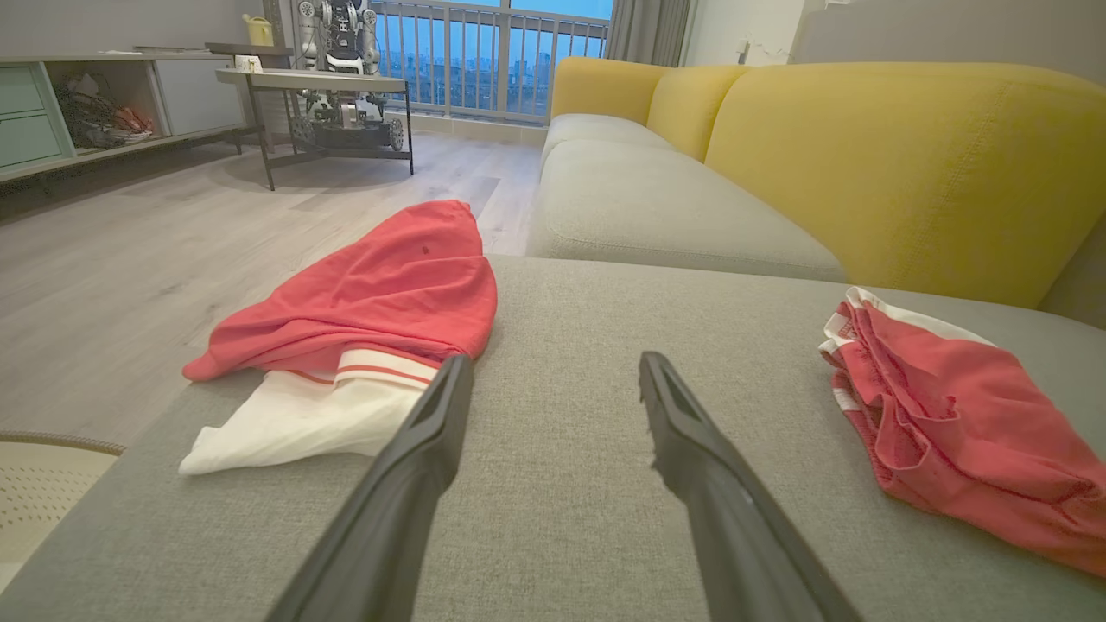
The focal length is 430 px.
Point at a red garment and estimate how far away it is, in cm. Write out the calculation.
Location: (397, 295)
Edge pixels: (209, 342), (490, 269)
Size in the image = sqrt((490 - 209)**2 + (342 - 269)**2) = 290 px
Physical size ~ 20.8 cm
Distance from the camera = focal length * physical size / size in the image = 430 * 20.8 / 290 = 30.8 cm
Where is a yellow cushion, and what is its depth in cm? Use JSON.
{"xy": [927, 161], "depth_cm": 62.4}
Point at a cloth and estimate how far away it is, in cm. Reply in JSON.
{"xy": [981, 456], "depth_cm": 22.1}
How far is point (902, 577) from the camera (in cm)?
20.4
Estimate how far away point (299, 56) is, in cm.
243.0
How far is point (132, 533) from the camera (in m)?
0.201
